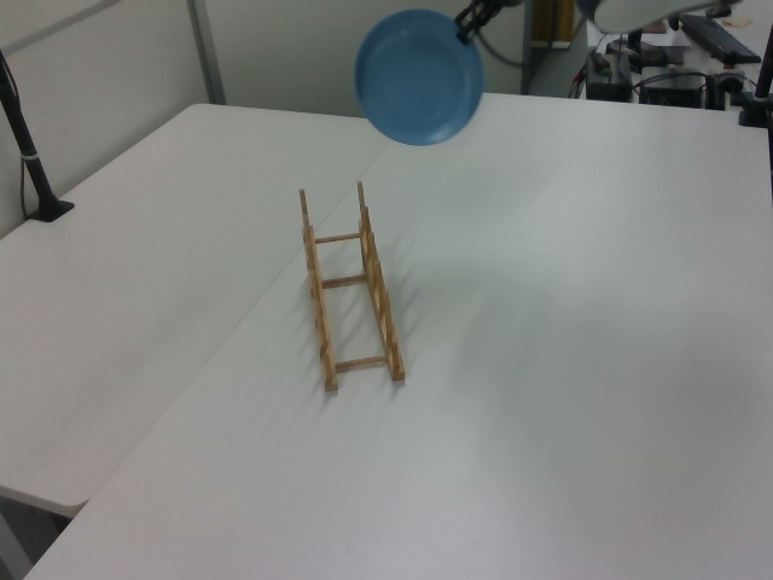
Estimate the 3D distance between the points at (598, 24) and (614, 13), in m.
0.028
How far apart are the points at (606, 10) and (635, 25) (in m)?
0.044
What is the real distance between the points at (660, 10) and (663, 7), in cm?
0.4
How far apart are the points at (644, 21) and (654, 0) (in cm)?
2.9
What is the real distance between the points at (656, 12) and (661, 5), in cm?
1.0
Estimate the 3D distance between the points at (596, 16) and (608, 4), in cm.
2.3
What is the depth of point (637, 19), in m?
0.828
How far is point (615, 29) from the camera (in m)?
0.847
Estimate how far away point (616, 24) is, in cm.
83.7
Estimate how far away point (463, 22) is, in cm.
100.1
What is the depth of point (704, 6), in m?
0.822
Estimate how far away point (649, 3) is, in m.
0.809
